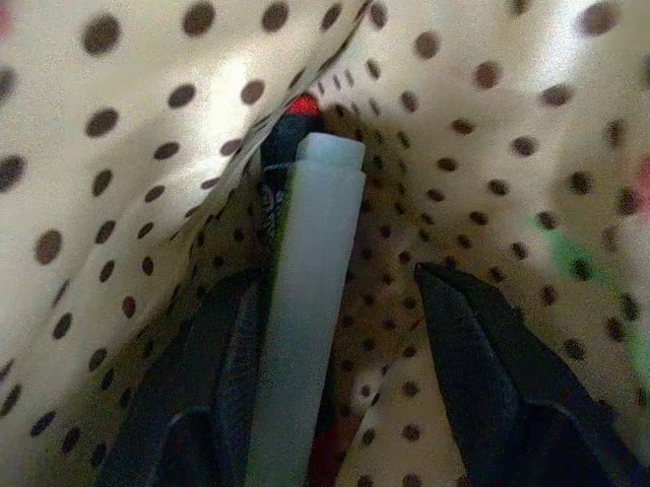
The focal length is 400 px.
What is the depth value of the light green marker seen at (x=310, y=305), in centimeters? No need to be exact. 10 centimeters
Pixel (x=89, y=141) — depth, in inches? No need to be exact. 2 inches
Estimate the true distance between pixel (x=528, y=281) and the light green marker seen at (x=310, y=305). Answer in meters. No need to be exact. 0.05 meters
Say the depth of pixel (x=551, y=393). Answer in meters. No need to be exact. 0.06 meters
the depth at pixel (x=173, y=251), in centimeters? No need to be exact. 9 centimeters
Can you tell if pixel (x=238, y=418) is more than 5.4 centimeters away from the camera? yep
